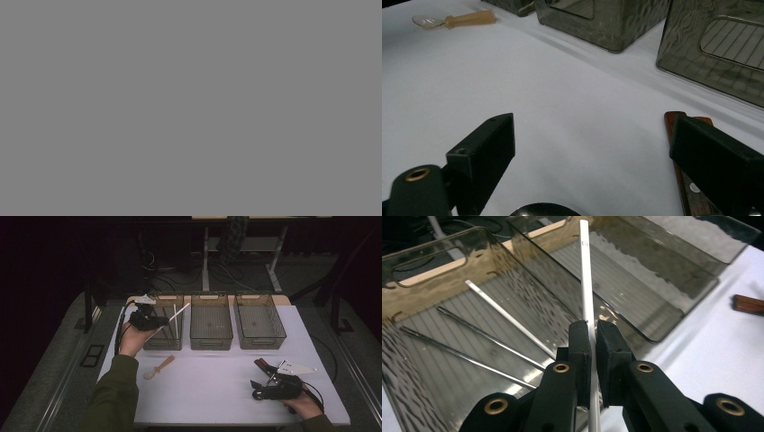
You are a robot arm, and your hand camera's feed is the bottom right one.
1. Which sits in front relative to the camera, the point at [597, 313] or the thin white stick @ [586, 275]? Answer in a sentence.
Looking at the point at [597, 313] and the thin white stick @ [586, 275], what sits nearer the lens is the thin white stick @ [586, 275].
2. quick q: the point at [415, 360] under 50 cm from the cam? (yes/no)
Yes.
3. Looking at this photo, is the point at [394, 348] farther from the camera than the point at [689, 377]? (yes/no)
No.
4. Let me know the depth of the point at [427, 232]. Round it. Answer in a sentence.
The range from the camera to the point at [427, 232] is 136 cm.
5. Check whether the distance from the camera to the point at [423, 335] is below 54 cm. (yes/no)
Yes.
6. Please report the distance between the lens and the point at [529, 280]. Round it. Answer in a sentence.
Seen from the camera, the point at [529, 280] lies at a depth of 23 cm.
